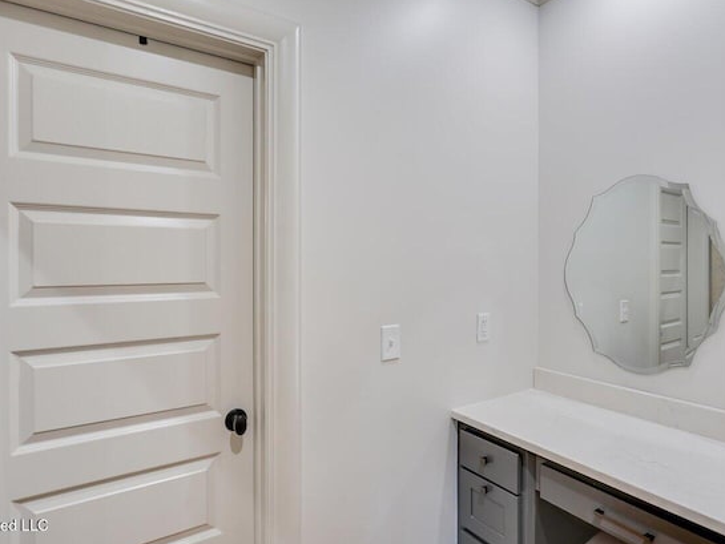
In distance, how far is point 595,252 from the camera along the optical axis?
1.81m

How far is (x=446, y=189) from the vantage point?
1.69 m

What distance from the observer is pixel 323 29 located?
1.36 metres

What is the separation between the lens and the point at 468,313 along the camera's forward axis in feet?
5.83

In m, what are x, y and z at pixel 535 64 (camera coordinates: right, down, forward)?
(0.80, -0.96, 1.98)

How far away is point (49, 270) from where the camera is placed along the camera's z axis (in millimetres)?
1073

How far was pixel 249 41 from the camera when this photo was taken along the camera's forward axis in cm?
123

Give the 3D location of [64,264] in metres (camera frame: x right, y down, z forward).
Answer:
(-0.75, -0.02, 1.09)

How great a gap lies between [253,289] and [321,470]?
623 mm

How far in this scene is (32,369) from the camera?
106cm

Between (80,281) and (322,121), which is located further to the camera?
(322,121)

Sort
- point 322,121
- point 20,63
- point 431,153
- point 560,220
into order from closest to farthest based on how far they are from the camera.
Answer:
point 20,63
point 322,121
point 431,153
point 560,220

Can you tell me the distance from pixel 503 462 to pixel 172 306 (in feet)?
4.02

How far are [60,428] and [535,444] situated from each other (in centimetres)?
138

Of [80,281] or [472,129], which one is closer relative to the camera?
[80,281]

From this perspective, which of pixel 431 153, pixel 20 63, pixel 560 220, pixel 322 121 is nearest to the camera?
pixel 20 63

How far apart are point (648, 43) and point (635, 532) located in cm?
166

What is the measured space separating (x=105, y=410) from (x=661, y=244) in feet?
6.28

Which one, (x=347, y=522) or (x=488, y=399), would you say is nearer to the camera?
(x=347, y=522)

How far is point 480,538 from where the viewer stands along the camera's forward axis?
1645mm

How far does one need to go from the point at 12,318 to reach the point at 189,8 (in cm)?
90

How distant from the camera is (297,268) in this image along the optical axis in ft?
4.24

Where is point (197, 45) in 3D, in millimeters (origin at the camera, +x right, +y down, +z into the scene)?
(-469, -643, 1217)
